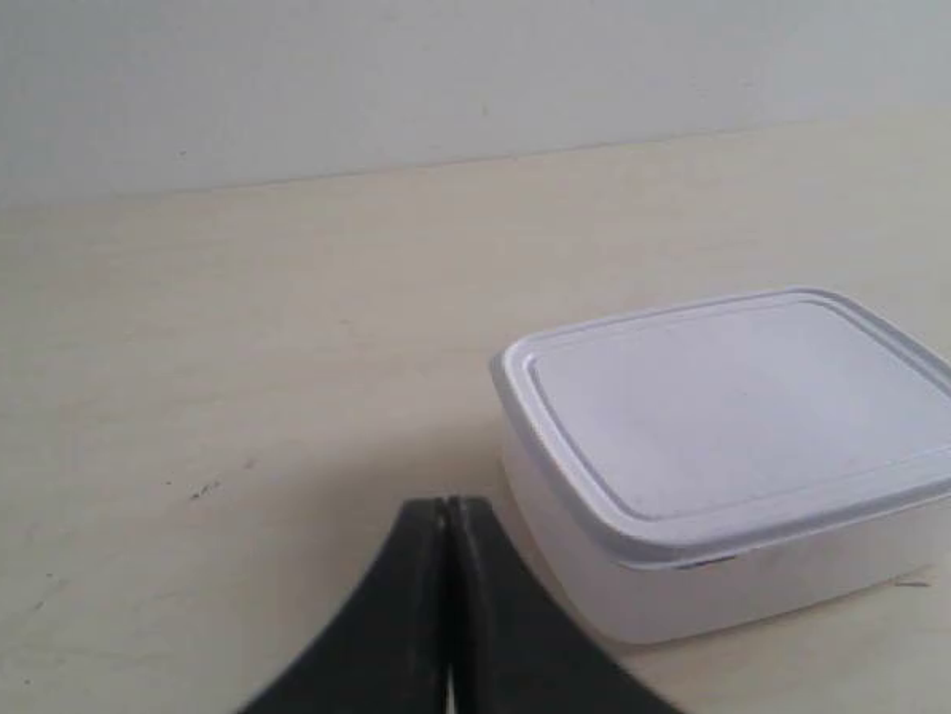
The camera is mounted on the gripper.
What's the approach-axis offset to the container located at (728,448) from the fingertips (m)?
0.167 m

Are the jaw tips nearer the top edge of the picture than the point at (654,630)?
yes

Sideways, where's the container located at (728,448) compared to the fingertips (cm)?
10.9 cm to the right

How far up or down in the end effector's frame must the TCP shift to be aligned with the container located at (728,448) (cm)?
7.0 cm down

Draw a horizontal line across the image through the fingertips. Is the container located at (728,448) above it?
yes

